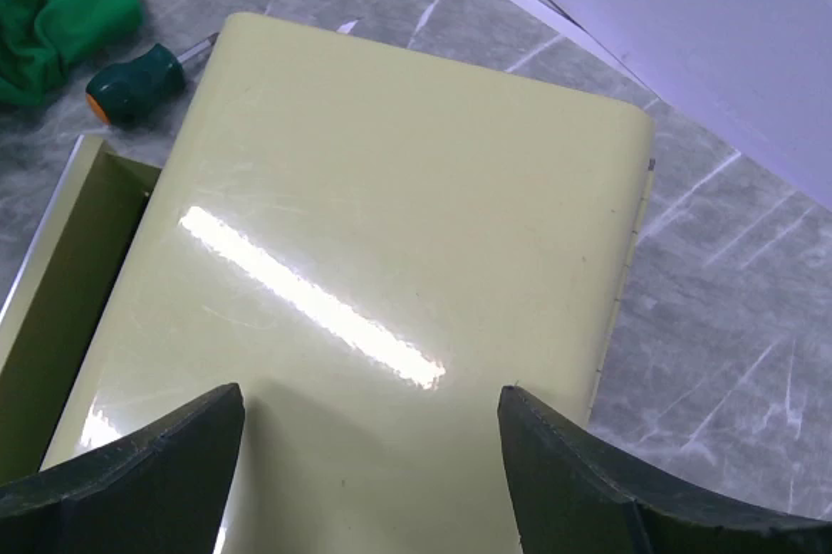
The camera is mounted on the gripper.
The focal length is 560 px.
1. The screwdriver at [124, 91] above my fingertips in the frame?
Yes.
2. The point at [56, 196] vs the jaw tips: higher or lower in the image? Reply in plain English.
The point at [56, 196] is higher in the image.
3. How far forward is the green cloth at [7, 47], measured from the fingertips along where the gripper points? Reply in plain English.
Roughly 259 mm.
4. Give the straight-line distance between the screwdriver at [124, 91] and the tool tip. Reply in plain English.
294 mm.
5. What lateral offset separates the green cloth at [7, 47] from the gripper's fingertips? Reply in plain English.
224 mm left, more or less.
